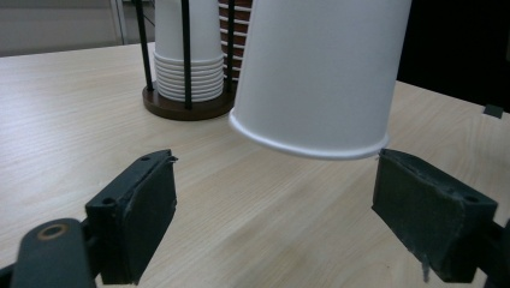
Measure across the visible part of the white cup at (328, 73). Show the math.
Real size ≈ 5.8 cm
Opposite edges: (244, 59), (393, 84)
Size in the image = sqrt((393 - 244)^2 + (84 - 59)^2) = 151 px
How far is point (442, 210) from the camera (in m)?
0.062
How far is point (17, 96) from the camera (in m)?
0.281
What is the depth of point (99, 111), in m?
0.270
